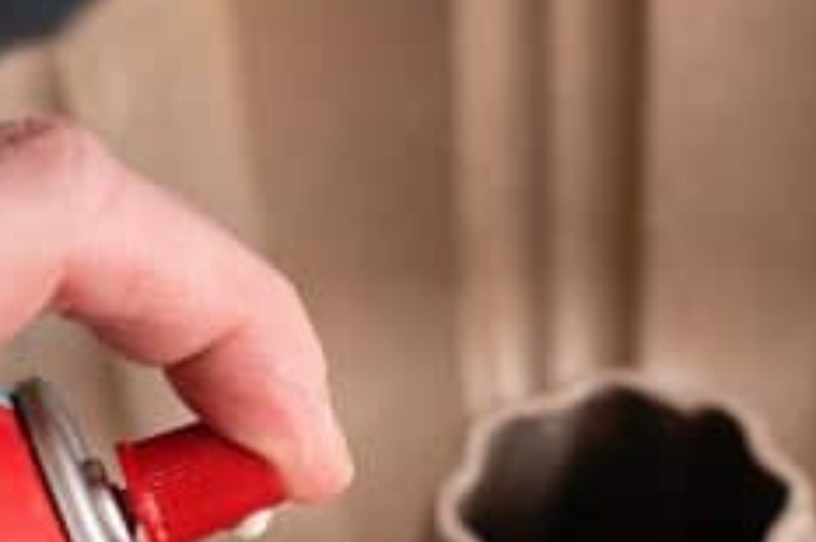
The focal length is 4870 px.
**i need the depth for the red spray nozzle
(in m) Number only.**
0.600

